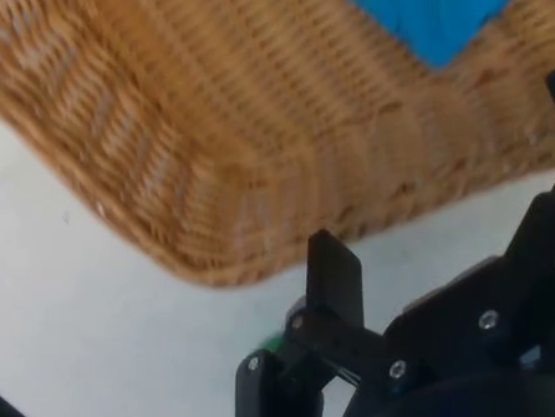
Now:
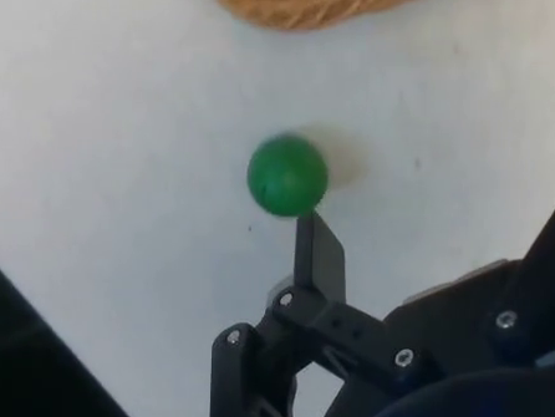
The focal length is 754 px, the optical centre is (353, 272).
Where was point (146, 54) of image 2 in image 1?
[152, 290]
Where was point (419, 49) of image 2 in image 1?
[372, 256]
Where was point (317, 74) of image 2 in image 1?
[293, 285]
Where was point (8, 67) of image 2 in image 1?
[50, 314]
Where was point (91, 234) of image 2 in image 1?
out of view
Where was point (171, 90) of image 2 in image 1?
[179, 313]
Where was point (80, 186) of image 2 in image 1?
[127, 391]
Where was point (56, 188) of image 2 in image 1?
[109, 395]
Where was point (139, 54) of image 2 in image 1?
[147, 291]
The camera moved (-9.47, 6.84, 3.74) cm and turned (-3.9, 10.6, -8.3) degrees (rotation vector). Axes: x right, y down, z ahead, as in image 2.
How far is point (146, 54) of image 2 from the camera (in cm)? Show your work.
Match in image 1: (152, 290)
Lens distortion: small
Corrected for the turn = (152, 290) rotated by (3.9, -10.6, 8.3) degrees = (-4, 196)
Shift in x = -4 − 146 = -150 px
Pixels from centre = -4 − 353 = -357 px
Depth = (focal length × move right − pixels from centre × move ahead) / shift = (754 × (-9.47) − (-357) × 3.74) / (-150) = (-7140.38 − (-1335.18)) / (-150) = -5805.2 / (-150) = 38.7 cm
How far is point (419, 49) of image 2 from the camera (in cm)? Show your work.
Match in image 1: (372, 256)
Lens distortion: small
Corrected for the turn = (372, 256) rotated by (3.9, -10.6, 8.3) degrees = (238, 197)
Shift in x = 238 − 419 = -181 px
Pixels from centre = 238 − 353 = -115 px
Depth = (focal length × move right − pixels from centre × move ahead) / shift = (754 × (-9.47) − (-115) × 3.74) / (-181) = (-7140.38 − (-430.1)) / (-181) = -6710.28 / (-181) = 37.1 cm
